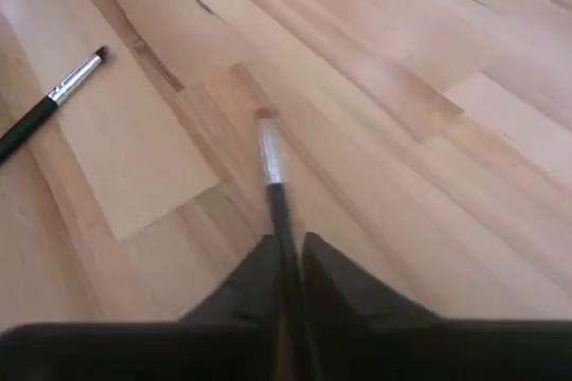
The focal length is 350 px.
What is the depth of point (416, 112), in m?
0.09
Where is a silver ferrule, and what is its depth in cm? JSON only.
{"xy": [68, 85], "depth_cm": 9.2}
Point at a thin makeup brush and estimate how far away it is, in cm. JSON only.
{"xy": [266, 114], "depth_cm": 8.7}
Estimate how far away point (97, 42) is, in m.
0.10
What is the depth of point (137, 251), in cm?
7.4
